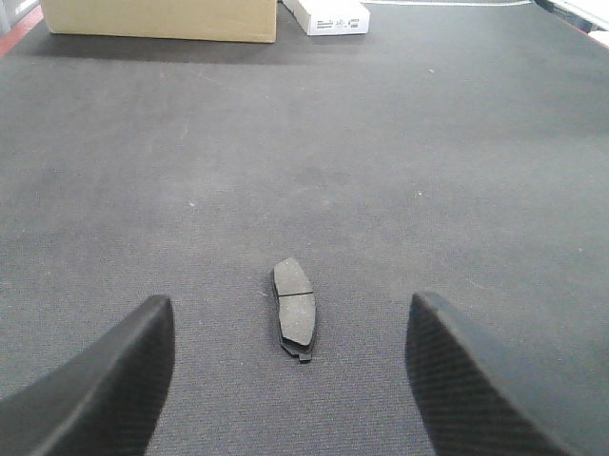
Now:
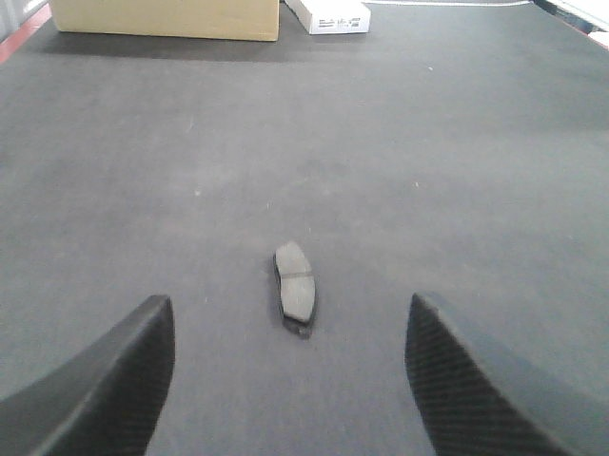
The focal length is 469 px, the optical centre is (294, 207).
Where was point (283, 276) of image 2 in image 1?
[281, 296]
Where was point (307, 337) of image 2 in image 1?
[307, 363]
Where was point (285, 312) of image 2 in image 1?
[284, 335]
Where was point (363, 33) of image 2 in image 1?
[362, 34]
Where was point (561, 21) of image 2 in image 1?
[561, 20]
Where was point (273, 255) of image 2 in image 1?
[271, 272]
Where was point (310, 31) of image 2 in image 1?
[308, 33]
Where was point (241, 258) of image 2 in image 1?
[237, 275]
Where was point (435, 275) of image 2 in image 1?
[441, 293]
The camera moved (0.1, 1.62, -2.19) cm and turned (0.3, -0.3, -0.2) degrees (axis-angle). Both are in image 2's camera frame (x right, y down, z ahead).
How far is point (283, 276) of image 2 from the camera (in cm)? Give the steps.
Match in image 1: (281, 296)
Lens distortion: small
Corrected for the turn = (281, 296) rotated by (-0.3, 0.3, 0.2) degrees = (283, 298)
Parallax in y = 298 - 276 = 22 px
Pixels from centre = 298 - 207 = 91 px
Depth = (focal length × move down - pixels from centre × move ahead) / parallax = (469 × 1.62 - 91 × (-2.19)) / 22 = (759.78 - (-199.29)) / 22 = 959.07 / 22 = 43.6 cm
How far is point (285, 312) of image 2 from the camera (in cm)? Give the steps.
Match in image 1: (284, 335)
Lens distortion: small
Corrected for the turn = (284, 335) rotated by (-0.3, 0.3, 0.2) degrees = (286, 338)
Parallax in y = 338 - 312 = 26 px
Pixels from centre = 338 - 207 = 131 px
Depth = (focal length × move down - pixels from centre × move ahead) / parallax = (469 × 1.62 - 131 × (-2.19)) / 26 = (759.78 - (-286.89)) / 26 = 1046.67 / 26 = 40.3 cm
